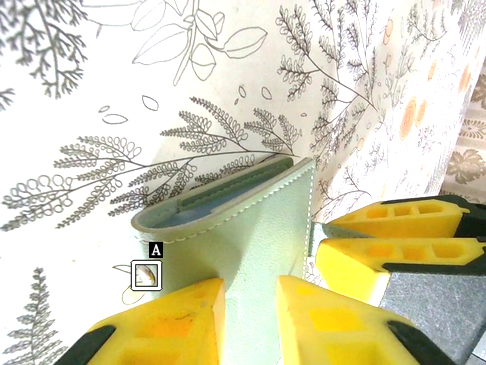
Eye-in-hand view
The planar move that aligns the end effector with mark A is 3 cm left and 1 cm up.
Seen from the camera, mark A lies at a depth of 8 cm.
